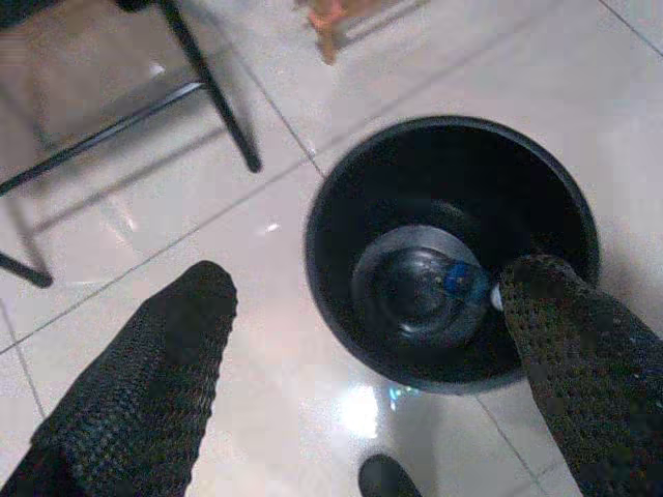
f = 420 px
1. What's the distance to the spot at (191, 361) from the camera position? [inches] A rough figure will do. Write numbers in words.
three inches
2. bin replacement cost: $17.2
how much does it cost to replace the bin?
$17.2
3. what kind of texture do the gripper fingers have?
bumpy, mesh-like texture
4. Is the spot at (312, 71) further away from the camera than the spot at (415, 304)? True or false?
true
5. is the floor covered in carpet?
no, it's a shiny tiled floor.
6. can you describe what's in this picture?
a view from above of two dark gripper fingers over a round black bin with a bottle-like item with a blue label in it, on a glossy pale tiled floor near some black metal legs.
